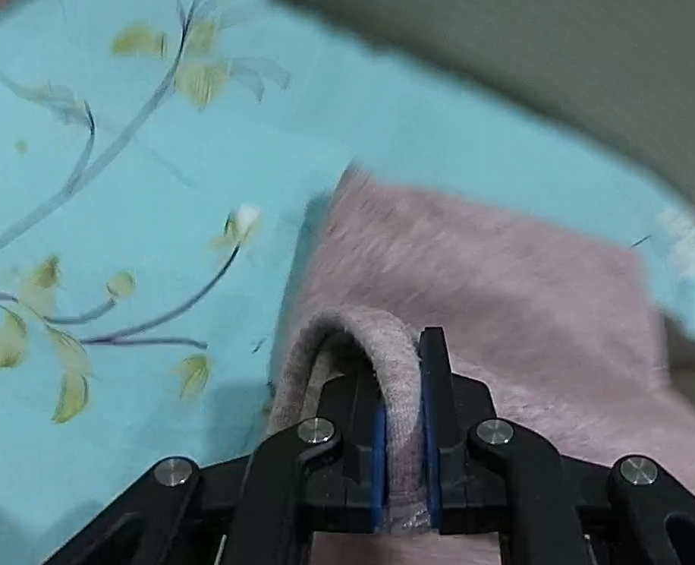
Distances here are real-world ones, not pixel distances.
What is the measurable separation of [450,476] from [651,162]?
0.283 meters

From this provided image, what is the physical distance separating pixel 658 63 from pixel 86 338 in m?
0.306

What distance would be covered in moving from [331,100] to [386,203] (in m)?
0.060

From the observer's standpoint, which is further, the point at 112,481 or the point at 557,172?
the point at 557,172

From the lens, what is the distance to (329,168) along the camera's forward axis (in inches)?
7.22

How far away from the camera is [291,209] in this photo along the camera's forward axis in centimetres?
17.0

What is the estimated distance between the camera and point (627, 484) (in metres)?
0.062

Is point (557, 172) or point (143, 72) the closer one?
point (143, 72)

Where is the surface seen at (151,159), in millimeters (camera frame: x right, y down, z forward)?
(-73, -43, 159)

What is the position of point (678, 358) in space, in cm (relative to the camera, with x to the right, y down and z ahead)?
(17.4, 4.7, 20.5)

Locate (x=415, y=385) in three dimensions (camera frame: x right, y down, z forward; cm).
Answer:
(1.4, 2.1, 9.5)

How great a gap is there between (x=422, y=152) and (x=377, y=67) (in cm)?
5.5

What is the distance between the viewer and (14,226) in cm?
13.2

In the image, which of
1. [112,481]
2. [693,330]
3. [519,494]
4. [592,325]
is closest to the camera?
[519,494]

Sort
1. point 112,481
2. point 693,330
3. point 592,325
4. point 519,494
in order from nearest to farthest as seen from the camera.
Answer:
point 519,494, point 112,481, point 592,325, point 693,330

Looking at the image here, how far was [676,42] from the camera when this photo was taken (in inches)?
7.63

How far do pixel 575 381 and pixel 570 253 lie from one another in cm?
6.1

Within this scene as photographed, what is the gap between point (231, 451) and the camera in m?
0.129

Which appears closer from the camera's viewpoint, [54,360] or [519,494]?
[519,494]

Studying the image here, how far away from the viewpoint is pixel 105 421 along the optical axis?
0.393 ft

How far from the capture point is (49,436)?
4.39 inches

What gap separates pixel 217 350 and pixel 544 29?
22.5 cm

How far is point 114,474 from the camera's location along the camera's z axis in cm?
11.4
